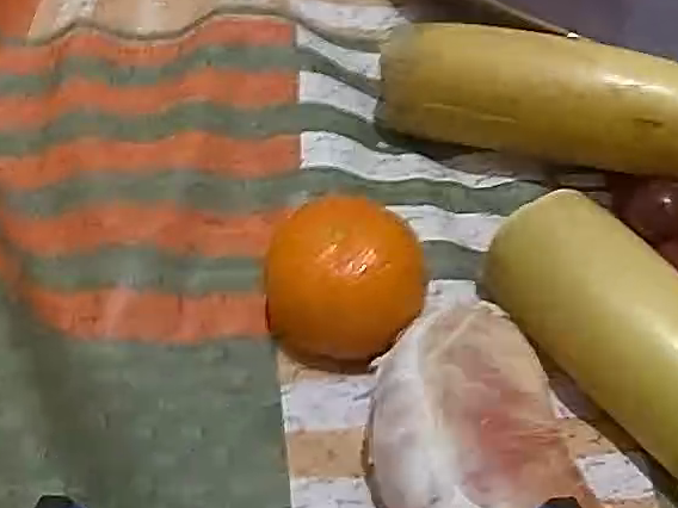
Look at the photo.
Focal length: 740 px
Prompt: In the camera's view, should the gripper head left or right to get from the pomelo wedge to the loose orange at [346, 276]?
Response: left

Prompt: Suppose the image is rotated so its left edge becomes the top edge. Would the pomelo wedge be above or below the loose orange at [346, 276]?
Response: below

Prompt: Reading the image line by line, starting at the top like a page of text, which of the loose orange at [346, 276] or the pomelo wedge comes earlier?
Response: the loose orange

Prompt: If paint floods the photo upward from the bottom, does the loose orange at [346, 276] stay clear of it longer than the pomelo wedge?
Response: yes

